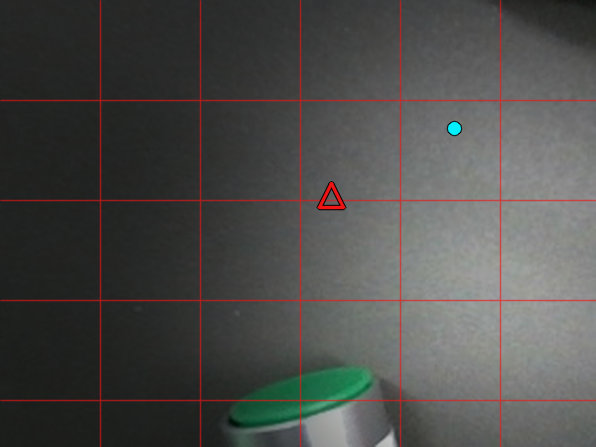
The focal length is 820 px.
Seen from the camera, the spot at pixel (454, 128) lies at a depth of 6 inches.
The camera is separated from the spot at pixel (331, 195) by 6 inches.
